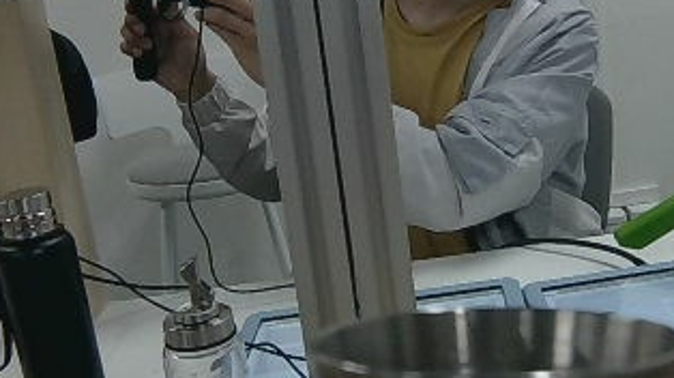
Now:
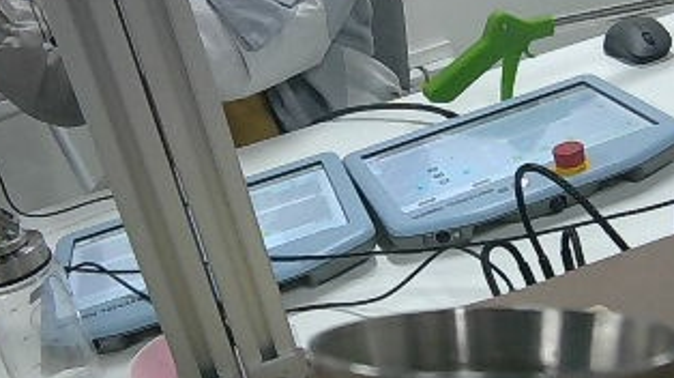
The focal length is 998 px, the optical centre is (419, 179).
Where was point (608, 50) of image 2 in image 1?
out of view
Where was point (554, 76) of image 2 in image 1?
out of view
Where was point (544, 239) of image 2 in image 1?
out of view
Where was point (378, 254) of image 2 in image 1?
out of view
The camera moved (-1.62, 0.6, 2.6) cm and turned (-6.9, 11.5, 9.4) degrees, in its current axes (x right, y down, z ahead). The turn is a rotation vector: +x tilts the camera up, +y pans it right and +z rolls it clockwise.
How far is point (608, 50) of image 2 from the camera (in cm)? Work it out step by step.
In image 1: out of view, so can't triangulate
Estimated depth: about 124.2 cm
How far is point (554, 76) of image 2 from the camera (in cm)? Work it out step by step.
In image 1: out of view, so can't triangulate
Estimated depth: about 120.7 cm
